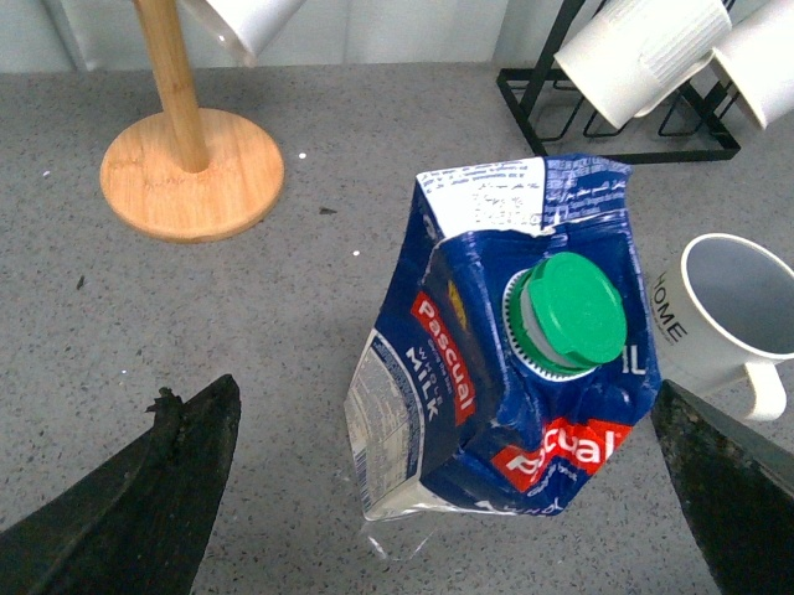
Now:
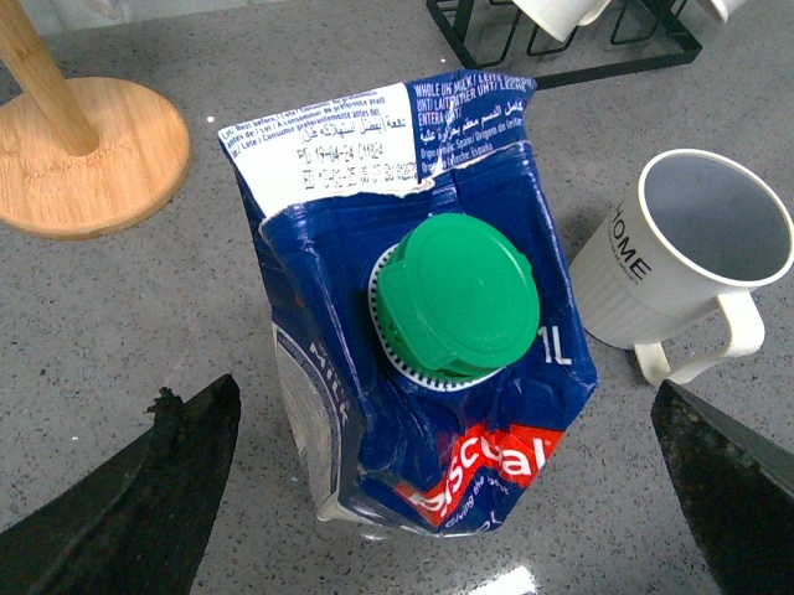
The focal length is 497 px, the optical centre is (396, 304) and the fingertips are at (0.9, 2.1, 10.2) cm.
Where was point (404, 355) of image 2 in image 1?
[528, 348]
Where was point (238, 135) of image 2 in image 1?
[432, 179]
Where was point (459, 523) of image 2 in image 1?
[535, 497]
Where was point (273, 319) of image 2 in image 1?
[375, 326]
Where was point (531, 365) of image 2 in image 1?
[611, 373]
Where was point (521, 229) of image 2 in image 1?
[614, 272]
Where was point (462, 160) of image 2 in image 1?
[574, 217]
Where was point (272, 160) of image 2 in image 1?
[455, 199]
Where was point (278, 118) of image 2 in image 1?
[459, 171]
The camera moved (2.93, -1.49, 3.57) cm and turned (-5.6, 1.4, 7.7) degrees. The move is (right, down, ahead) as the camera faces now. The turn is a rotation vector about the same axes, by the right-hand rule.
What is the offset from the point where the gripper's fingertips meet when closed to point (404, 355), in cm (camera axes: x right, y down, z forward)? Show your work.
In image 1: (528, 348)
Lens distortion: small
Corrected for the turn = (528, 348) rotated by (5.6, -1.4, -7.7) degrees = (516, 282)
Parallax in x = 516 - 404 = 112 px
Pixels from centre = 516 - 396 = 120 px
Depth = (focal length * move right - pixels from centre * move ahead) / parallax = (497 * 2.93 - 120 * 3.57) / 112 = (1456.21 - 428.4) / 112 = 1027.81 / 112 = 9.2 cm
Right of the camera = (x - centre x) * depth / focal length = (404 - 396) * 9.2 / 497 = 0.1 cm
Down from the camera = (y - centre y) * depth / focal length = (355 - 304) * 9.2 / 497 = 0.9 cm
From the fingertips = (right, down, depth) - fingertips = (0.1, 0.9, 9.2) - (0.9, 2.1, 10.2) = (-0.8, -1.2, -1.0) cm
Between the fingers? maybe
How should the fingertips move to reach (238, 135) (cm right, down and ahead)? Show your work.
In image 1: (432, 179)
Lens distortion: small
Corrected for the turn = (432, 179) rotated by (5.6, -1.4, -7.7) degrees = (400, 123)
Parallax in x = 400 - 238 = 162 px
Pixels from centre = 400 - 396 = 4 px
Depth = (focal length * move right - pixels from centre * move ahead) / parallax = (497 * 2.93 - 4 * 3.57) / 162 = (1456.21 - 14.28) / 162 = 1441.93 / 162 = 8.9 cm
Right of the camera = (x - centre x) * depth / focal length = (238 - 396) * 8.9 / 497 = -2.8 cm
Down from the camera = (y - centre y) * depth / focal length = (135 - 304) * 8.9 / 497 = -3.0 cm
From the fingertips = (right, down, depth) - fingertips = (-2.8, -3.0, 8.9) - (0.9, 2.1, 10.2) = (-3.7, -5.1, -1.3) cm
Between the fingers? no
